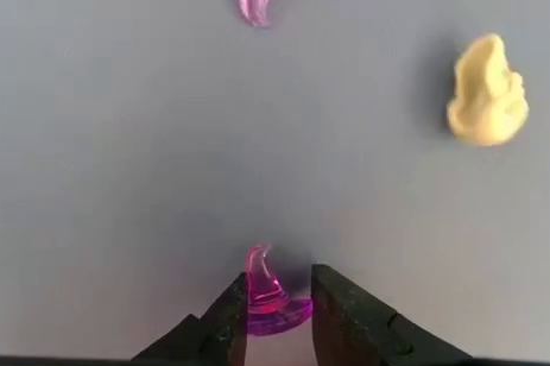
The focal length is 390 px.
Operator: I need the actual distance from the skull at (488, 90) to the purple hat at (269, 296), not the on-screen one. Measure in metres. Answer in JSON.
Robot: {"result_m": 0.073}
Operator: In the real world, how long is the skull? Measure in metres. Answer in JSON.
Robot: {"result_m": 0.025}
